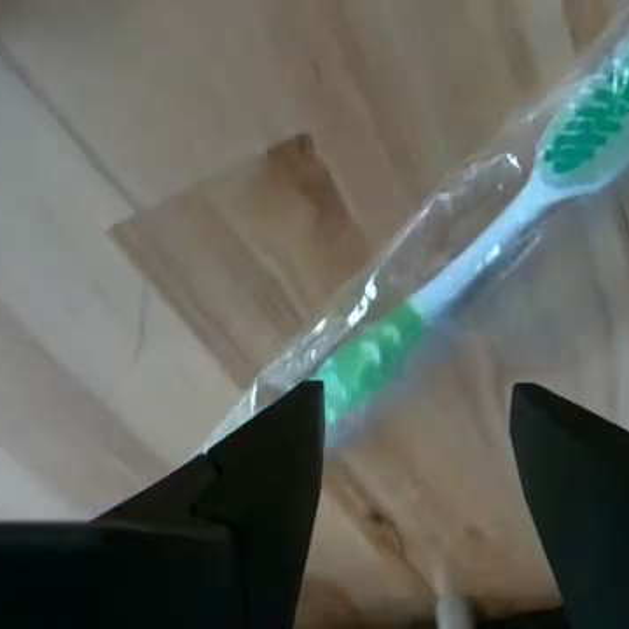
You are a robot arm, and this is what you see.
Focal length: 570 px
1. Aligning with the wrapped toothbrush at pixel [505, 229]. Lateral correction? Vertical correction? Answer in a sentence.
Relative to where the gripper currently aims, the wrapped toothbrush at pixel [505, 229] lies 1.5cm right and 3.5cm up.
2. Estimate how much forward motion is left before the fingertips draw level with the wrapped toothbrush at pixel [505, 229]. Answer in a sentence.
Depth-wise, along the approach, the wrapped toothbrush at pixel [505, 229] lies in front of the fingers by 0.8cm.
